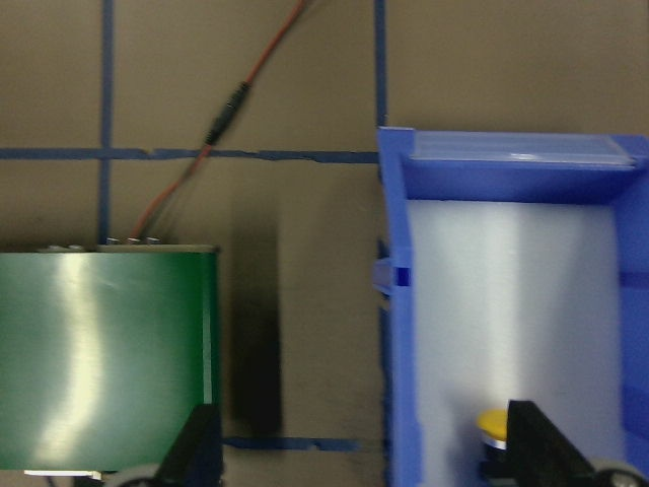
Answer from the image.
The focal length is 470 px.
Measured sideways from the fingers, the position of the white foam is 135 mm right.
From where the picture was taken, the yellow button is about 346 mm away.
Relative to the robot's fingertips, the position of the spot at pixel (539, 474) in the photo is lower.
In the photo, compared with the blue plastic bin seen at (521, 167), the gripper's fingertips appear lower.
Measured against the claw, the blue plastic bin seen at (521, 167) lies right.
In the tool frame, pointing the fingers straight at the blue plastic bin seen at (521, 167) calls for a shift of 127 mm right and 91 mm up.
